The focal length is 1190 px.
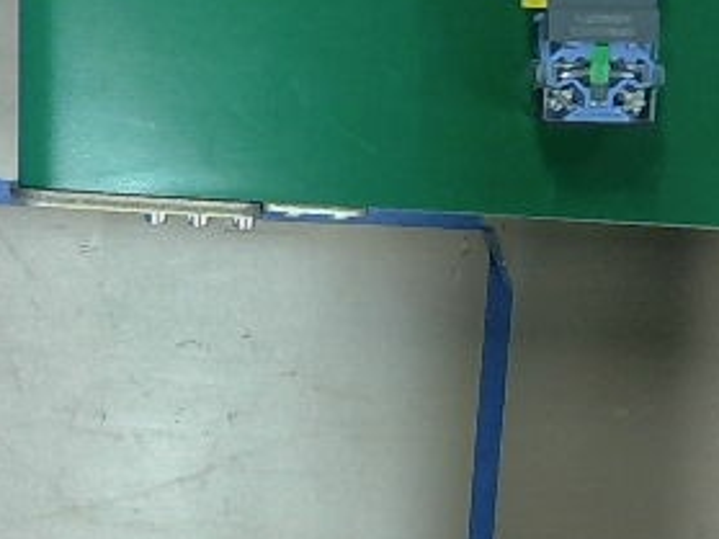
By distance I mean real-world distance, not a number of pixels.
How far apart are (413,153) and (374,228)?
79 millimetres

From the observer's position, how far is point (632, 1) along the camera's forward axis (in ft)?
1.14

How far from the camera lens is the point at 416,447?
0.47 meters

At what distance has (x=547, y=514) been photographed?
46.8 centimetres

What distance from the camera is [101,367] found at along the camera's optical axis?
46.3 centimetres

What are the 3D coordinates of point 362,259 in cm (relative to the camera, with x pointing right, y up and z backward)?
(0.1, 0.4, -45.4)

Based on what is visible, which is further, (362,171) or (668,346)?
(668,346)

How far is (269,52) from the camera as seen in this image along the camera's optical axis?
37.4 centimetres

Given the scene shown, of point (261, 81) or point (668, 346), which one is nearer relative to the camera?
point (261, 81)

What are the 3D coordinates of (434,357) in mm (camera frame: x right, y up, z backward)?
(29, -34, -459)

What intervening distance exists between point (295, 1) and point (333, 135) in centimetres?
4.3

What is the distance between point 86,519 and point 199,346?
3.27 inches

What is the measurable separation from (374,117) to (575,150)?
0.06 metres

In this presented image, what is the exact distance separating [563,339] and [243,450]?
0.13m

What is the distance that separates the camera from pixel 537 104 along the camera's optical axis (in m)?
0.36

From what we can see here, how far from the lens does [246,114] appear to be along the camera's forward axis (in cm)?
37.7

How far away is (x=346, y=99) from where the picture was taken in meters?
0.38

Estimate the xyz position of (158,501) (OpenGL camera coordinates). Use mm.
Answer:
(-78, -91, -472)

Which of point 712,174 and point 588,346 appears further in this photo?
point 588,346

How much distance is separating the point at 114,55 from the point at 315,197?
0.08 meters

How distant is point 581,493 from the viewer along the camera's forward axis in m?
0.47
